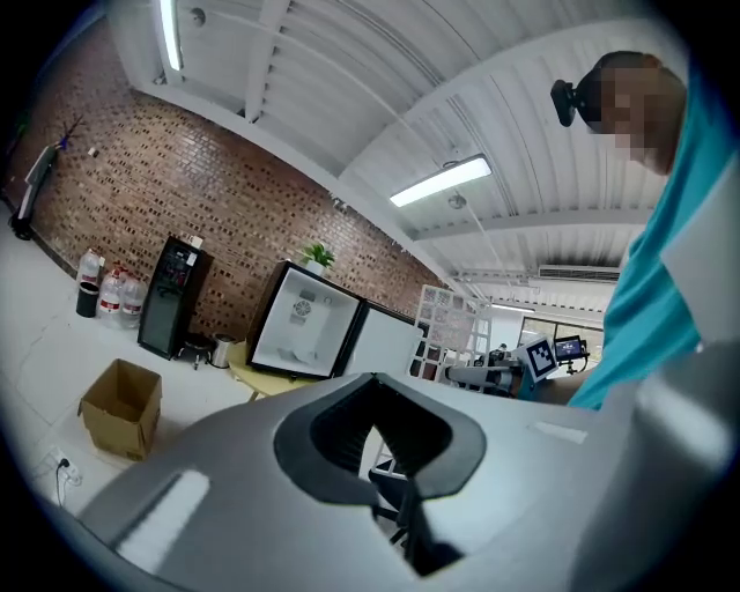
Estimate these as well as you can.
Query: Given the point at <360, 384> and the point at <327, 416>, return the one closer to the camera.
Result: The point at <327, 416>
Query: distance camera the point at <342, 445>
Round it.
Result: 7 centimeters
Query: Looking at this photo, what's the depth of the point at <324, 390>? Round it.
Result: 8 centimeters
Query: I want to know how far the point at <275, 428> is from the camera. Round it.
Result: 4 centimeters
Query: What is the distance between the camera and the point at <386, 387>? Round it.
Result: 9 centimeters
Query: What's the depth of the point at <338, 392> in this frame? Round it.
Result: 8 centimeters
